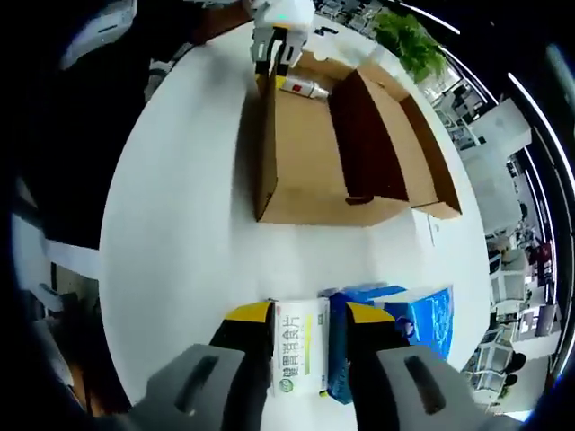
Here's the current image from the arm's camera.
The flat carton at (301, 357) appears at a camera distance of 16.1 centimeters.
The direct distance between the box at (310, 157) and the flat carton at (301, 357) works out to 26.0 centimeters.
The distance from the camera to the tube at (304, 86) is 29.2 centimeters.
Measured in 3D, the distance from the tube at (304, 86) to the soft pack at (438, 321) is 40.0 centimeters.
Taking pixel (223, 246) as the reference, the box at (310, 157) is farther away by 7.6 centimeters.
